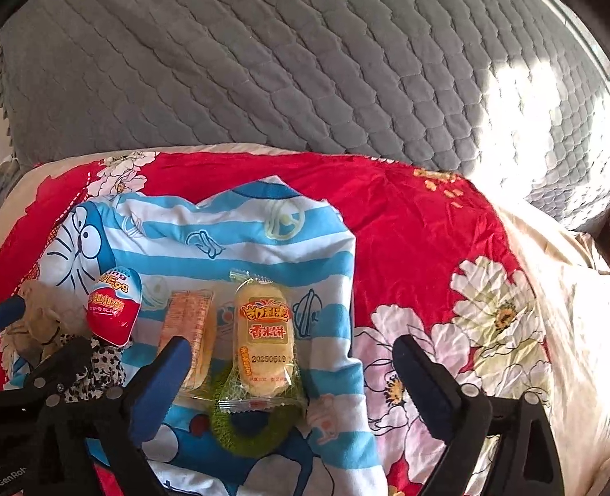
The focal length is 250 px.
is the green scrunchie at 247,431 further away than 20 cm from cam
no
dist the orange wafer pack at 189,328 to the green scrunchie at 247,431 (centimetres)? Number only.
8.3
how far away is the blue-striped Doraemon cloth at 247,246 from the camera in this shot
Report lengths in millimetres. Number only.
202
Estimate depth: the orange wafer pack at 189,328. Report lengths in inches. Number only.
6.2
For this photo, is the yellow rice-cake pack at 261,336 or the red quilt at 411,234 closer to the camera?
yellow rice-cake pack
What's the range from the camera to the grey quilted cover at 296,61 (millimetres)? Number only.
299
